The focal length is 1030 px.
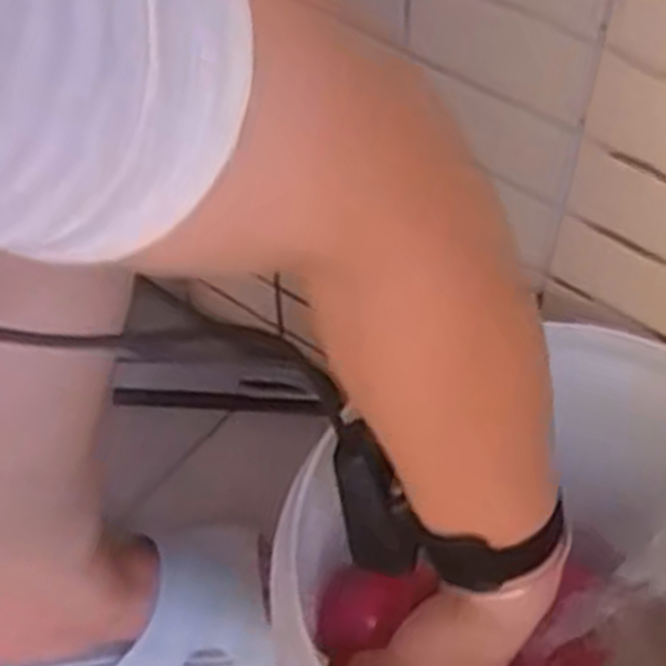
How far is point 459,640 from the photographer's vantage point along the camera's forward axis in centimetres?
46.0

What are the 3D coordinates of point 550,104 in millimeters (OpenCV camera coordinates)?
(104, -108, 489)

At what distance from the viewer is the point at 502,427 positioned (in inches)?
14.31

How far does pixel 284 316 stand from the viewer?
0.788m

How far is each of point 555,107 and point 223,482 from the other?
414 millimetres

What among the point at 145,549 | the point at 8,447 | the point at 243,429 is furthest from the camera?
the point at 243,429

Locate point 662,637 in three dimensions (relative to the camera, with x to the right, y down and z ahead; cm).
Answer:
(18.7, 17.3, 56.9)

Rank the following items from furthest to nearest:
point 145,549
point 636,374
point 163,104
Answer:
point 145,549 > point 636,374 > point 163,104

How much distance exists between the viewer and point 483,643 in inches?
18.00

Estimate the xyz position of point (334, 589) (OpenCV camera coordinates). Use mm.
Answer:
(1, 136, 544)

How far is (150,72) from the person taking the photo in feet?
0.759

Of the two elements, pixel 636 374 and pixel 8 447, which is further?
pixel 636 374

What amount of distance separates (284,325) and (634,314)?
318 mm

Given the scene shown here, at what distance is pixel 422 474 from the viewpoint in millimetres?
403

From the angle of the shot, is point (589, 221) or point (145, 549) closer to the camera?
point (589, 221)

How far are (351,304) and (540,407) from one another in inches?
3.57

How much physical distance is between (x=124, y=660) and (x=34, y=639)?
6.5 cm

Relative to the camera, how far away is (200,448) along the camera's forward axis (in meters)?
0.808

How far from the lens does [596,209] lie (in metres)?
0.514

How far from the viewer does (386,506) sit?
45.3 cm

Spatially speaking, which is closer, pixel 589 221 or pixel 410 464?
pixel 410 464

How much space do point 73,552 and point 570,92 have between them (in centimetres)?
37.9

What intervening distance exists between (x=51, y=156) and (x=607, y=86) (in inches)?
12.03
